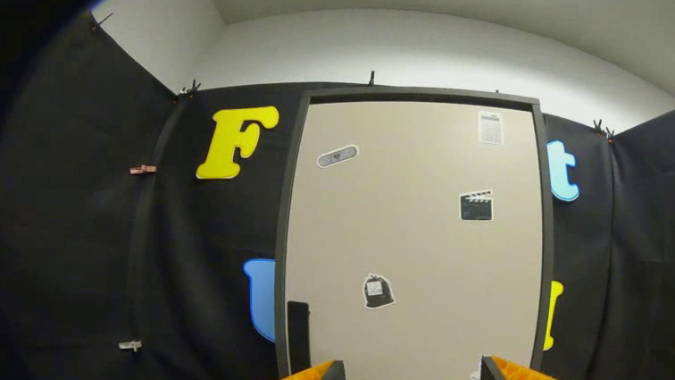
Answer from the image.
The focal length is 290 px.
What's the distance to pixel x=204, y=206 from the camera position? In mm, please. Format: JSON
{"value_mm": 913}
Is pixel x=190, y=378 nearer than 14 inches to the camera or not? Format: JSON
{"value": false}
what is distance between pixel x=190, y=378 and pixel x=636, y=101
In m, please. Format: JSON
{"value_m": 2.58}
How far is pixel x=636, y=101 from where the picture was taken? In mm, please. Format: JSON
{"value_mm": 917}
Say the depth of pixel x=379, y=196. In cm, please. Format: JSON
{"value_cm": 36}
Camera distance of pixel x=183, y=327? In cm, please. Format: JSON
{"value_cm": 80}
